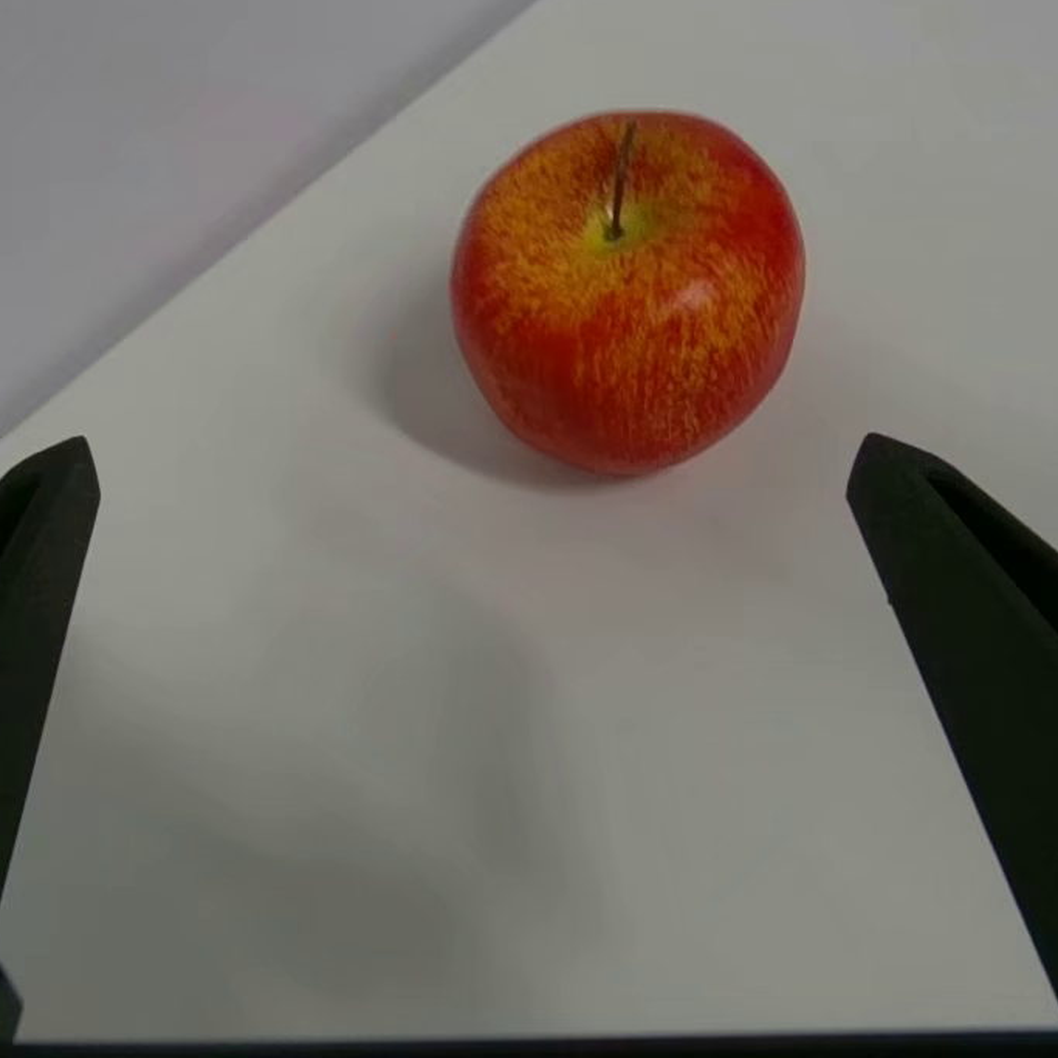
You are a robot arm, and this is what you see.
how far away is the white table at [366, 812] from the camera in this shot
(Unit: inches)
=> 9 inches.
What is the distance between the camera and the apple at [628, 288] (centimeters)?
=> 20 centimeters.
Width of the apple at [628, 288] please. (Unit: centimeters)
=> 8 centimeters.
